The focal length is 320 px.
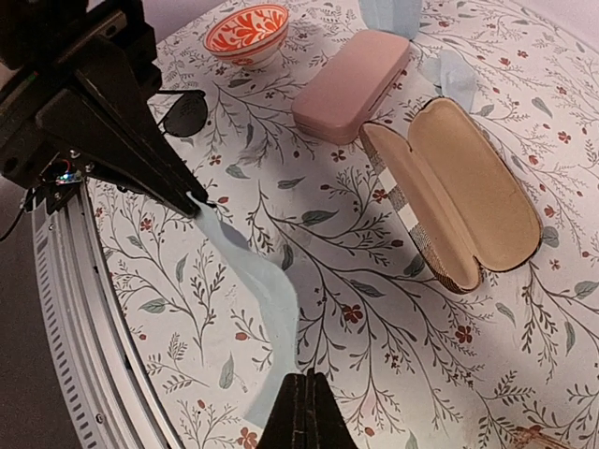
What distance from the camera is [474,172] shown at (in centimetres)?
23.0

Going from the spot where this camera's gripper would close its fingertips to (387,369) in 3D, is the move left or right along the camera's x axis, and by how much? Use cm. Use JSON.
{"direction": "right", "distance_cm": 6.2}

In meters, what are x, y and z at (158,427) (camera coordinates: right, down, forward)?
(-0.126, 0.182, 0.225)

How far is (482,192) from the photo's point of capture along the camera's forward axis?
8.85 inches

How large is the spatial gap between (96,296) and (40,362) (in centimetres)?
13.2

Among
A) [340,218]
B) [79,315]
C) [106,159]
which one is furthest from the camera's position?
[79,315]

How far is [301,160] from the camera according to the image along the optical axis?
0.31 metres

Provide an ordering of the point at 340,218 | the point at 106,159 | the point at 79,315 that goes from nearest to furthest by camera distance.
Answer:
the point at 106,159 → the point at 340,218 → the point at 79,315

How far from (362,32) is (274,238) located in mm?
264

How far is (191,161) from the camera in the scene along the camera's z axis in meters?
0.34

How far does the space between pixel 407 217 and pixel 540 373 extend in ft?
0.54

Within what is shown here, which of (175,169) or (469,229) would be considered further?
(469,229)

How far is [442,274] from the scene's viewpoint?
0.606 ft

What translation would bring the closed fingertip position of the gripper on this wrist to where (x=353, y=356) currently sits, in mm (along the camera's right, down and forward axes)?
(38, 47, 128)

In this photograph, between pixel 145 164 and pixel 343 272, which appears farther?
pixel 343 272

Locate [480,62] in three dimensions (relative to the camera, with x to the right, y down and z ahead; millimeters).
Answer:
(219, -195, 313)

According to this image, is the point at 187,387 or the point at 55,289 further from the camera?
the point at 55,289

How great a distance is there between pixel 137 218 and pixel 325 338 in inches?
9.52

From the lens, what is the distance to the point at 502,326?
7.93 inches

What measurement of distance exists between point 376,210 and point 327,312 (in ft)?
0.31

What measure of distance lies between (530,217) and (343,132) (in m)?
0.17

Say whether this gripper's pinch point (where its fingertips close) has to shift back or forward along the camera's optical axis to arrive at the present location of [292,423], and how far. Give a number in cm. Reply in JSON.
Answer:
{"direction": "back", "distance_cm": 2.8}

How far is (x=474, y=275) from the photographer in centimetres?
20.9

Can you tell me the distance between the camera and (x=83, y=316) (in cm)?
29.1

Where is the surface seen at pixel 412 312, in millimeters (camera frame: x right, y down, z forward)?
(84, 68, 224)

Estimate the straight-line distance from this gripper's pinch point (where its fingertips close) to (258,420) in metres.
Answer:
0.16

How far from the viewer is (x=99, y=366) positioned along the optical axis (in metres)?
0.26
